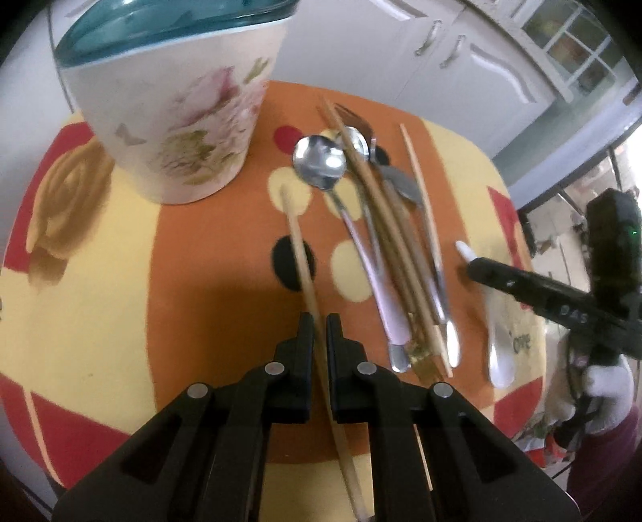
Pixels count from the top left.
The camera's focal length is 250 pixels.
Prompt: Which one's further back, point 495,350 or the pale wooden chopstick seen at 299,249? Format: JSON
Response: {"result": "point 495,350"}

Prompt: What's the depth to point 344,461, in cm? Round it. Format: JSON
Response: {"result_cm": 11}

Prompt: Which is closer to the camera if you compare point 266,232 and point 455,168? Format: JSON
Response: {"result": "point 266,232"}

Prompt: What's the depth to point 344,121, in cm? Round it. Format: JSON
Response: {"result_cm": 20}

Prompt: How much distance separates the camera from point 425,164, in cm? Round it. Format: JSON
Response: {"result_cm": 23}

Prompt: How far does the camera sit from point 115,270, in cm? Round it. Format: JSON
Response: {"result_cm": 11}

